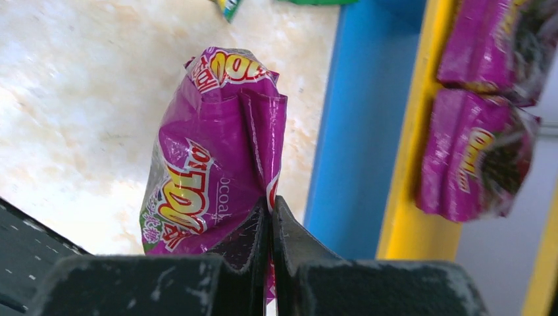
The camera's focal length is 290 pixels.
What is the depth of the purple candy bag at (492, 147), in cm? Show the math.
Real size ≈ 12.6 cm
Edge pixels: (475, 219), (505, 99)
Size in the image = √((505 - 475)² + (219 - 99)²) = 124 px
Depth = focal length · real size / size in the image = 290 · 12.6 / 124 = 29.5 cm
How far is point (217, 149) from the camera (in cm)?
12.7
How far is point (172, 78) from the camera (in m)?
0.289
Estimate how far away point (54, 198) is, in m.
0.249
